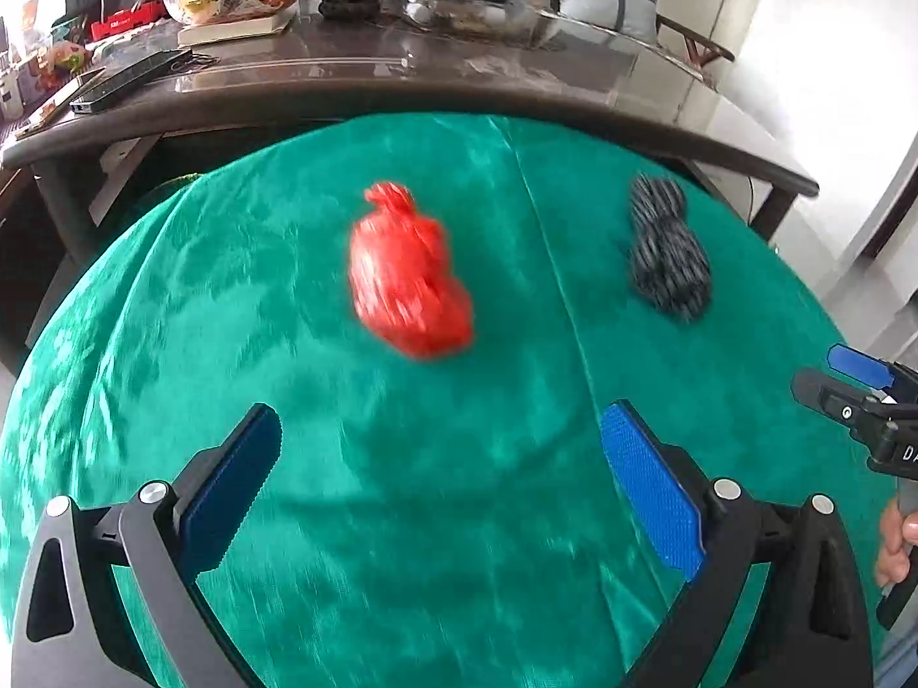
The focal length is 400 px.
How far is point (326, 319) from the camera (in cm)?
18.3
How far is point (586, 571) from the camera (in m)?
0.122
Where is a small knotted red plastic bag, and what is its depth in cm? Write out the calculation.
Position in the image: (409, 275)
Edge pixels: (351, 293), (450, 255)
Size in the image = sqrt((450 - 351)^2 + (293 - 255)^2) = 106 px
True size ≈ 4.8 cm
Distance = focal length * true size / size in the image = 400 * 4.8 / 106 = 18.1 cm
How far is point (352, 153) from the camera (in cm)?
28.2
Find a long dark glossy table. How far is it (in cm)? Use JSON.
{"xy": [417, 73], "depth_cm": 34.2}
